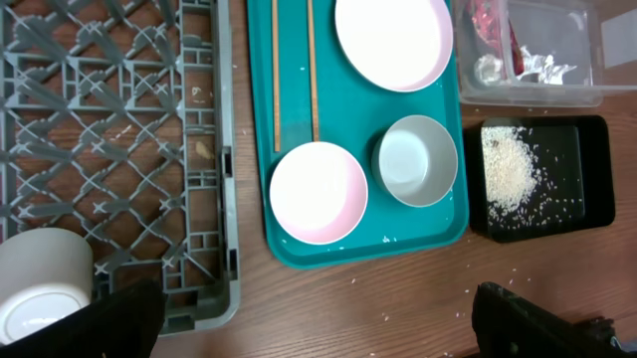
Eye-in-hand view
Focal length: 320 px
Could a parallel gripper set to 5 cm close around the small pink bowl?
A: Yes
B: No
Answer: B
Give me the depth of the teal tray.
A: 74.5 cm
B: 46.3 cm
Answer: B
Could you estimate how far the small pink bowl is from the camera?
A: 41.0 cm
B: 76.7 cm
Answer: A
